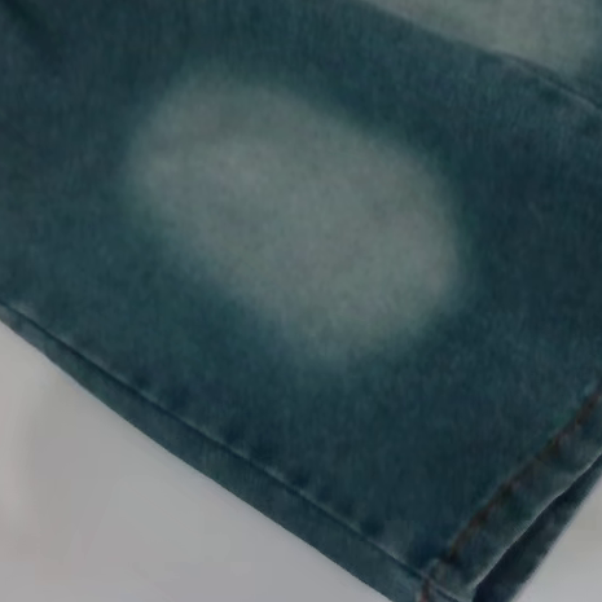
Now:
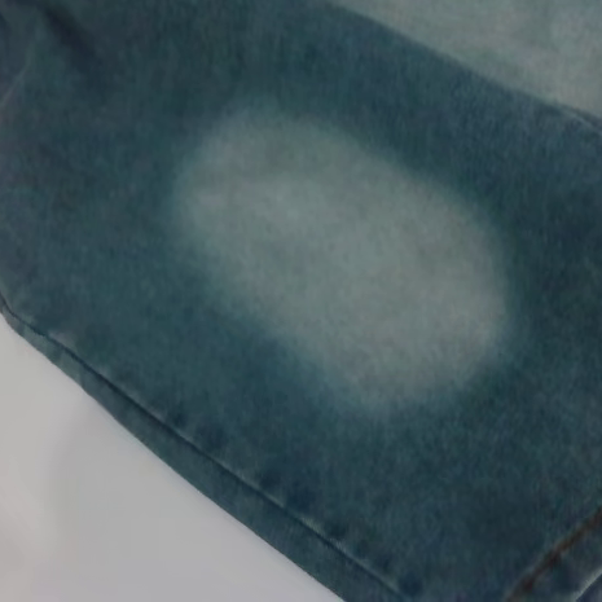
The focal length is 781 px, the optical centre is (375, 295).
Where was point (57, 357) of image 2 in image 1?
[19, 327]
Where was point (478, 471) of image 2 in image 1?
[434, 413]
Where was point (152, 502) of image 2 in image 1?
[119, 464]
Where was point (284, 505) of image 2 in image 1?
[248, 457]
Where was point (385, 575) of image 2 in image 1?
[347, 517]
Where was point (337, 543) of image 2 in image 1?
[300, 490]
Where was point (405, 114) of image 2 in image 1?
[353, 71]
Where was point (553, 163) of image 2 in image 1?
[497, 112]
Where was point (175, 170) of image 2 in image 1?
[129, 138]
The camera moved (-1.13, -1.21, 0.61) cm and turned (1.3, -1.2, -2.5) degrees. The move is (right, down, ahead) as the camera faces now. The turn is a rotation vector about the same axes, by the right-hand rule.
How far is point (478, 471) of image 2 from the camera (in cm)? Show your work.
Same point in image 1: (434, 413)
Lens distortion: small
Without the rotation = (434, 413) rotated by (-1.3, 1.2, 2.5) degrees = (445, 434)
Parallax in y = 434 - 471 = -37 px
Pixels from centre = 434 - 295 = 139 px
Depth = (focal length * move down - pixels from centre * move ahead) / parallax = (781 * (-1.21) - 139 * 0.61) / (-37) = (-945.01 - 84.79) / (-37) = -1029.8 / (-37) = 27.8 cm
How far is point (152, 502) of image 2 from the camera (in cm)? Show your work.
Same point in image 1: (119, 464)
Lens distortion: small
Without the rotation = (119, 464) rotated by (-1.3, 1.2, 2.5) degrees = (128, 470)
Parallax in y = 470 - 502 = -32 px
Pixels from centre = 470 - 295 = 175 px
Depth = (focal length * move down - pixels from centre * move ahead) / parallax = (781 * (-1.21) - 175 * 0.61) / (-32) = (-945.01 - 106.75) / (-32) = -1051.76 / (-32) = 32.9 cm
